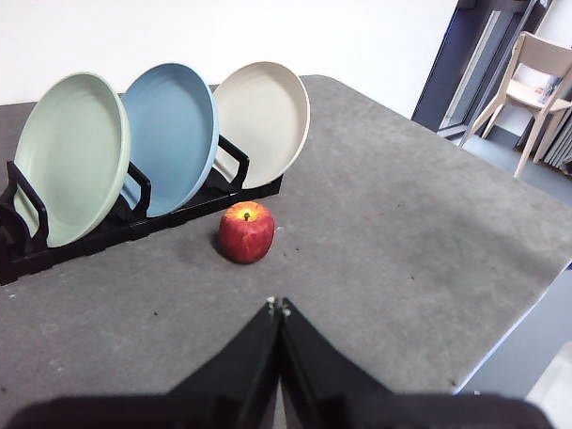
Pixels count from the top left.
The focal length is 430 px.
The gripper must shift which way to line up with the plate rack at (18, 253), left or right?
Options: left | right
left
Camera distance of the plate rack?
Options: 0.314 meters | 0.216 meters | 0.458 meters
0.458 meters
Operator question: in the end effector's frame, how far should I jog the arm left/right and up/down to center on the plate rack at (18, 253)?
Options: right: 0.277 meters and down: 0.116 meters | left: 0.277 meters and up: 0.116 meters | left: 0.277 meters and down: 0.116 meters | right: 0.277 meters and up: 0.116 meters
left: 0.277 meters and down: 0.116 meters
